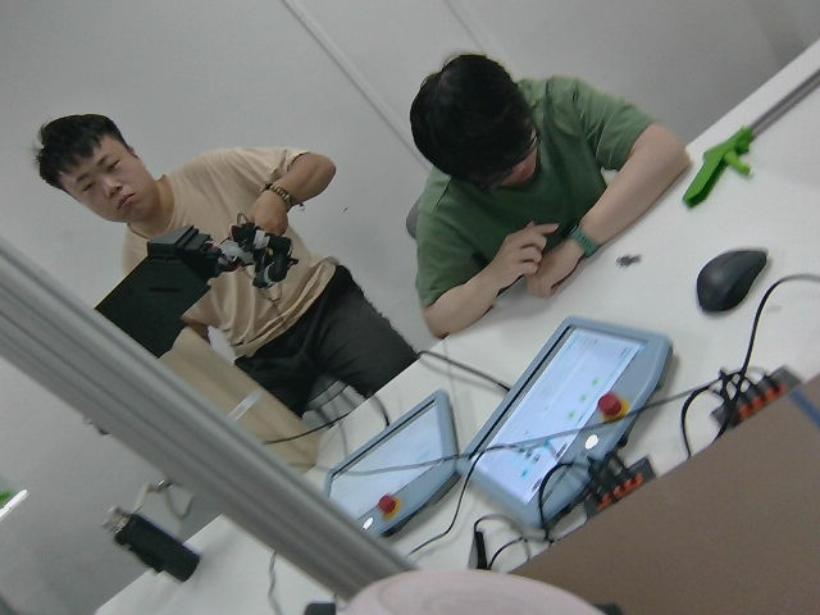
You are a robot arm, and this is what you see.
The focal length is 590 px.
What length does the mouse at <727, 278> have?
9.8 centimeters

